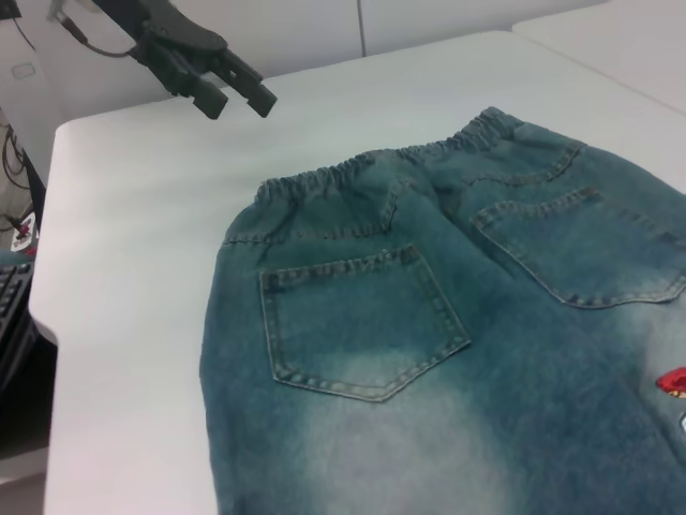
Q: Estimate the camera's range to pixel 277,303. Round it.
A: about 42 cm
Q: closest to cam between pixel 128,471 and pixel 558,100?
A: pixel 128,471
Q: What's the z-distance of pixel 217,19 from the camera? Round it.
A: about 78 cm
